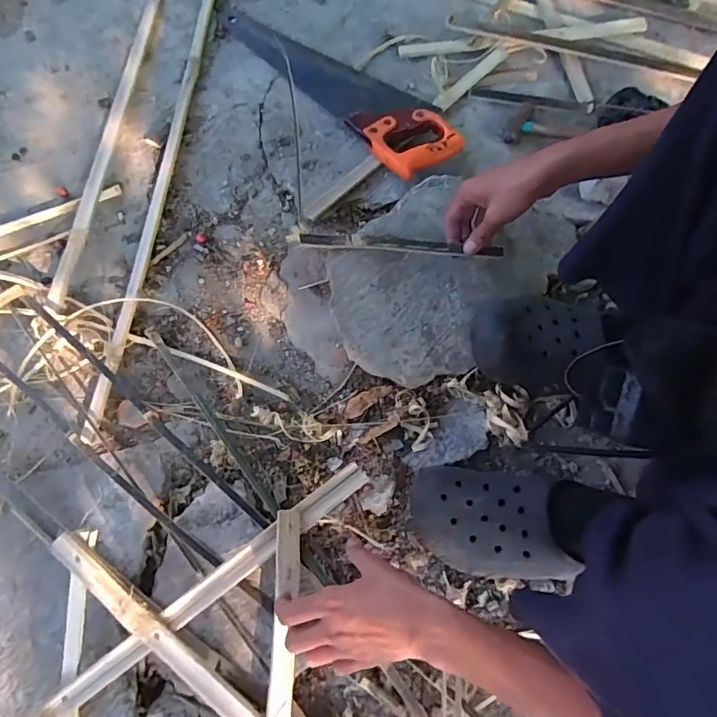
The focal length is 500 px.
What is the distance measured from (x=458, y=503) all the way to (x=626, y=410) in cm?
26.3

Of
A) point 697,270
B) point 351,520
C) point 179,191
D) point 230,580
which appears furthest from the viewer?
point 179,191

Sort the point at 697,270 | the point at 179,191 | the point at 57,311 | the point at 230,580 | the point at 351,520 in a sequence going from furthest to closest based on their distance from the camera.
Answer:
the point at 179,191, the point at 57,311, the point at 351,520, the point at 230,580, the point at 697,270

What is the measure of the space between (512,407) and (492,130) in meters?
0.460

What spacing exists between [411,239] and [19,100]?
73.8 centimetres

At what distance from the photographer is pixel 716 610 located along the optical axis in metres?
0.191

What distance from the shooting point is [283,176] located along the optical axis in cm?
77.8

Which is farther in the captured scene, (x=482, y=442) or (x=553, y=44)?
(x=553, y=44)

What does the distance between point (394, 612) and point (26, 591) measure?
17.27 inches

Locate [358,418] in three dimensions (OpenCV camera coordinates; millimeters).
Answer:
(-2, 78, 653)

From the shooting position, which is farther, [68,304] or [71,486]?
[68,304]

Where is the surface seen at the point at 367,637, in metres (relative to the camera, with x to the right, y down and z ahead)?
(0.007, 0.253, 0.454)

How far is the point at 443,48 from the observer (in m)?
0.868

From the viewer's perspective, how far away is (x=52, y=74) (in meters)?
0.853

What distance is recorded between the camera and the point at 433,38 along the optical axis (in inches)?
34.50

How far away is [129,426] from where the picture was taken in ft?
2.107

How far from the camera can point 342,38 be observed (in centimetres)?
88.4

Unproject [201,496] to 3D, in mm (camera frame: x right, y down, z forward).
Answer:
(-193, 169, 602)

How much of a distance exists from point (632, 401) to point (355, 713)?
17.27 inches

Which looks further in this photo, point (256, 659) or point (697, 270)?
point (256, 659)

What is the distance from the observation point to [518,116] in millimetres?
814

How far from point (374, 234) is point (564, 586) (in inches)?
19.32

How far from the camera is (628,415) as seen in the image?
37.3 centimetres
